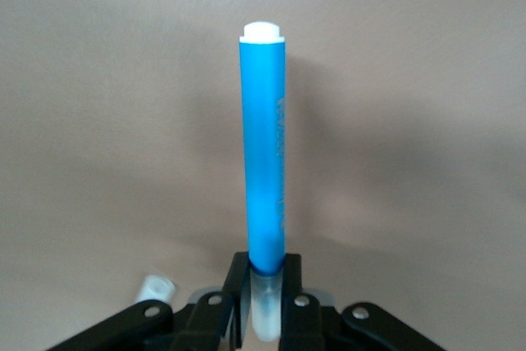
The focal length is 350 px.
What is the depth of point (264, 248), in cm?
13.3
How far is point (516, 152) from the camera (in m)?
0.178
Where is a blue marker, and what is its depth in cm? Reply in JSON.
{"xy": [261, 42], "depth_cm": 10.2}
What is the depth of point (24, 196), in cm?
19.0
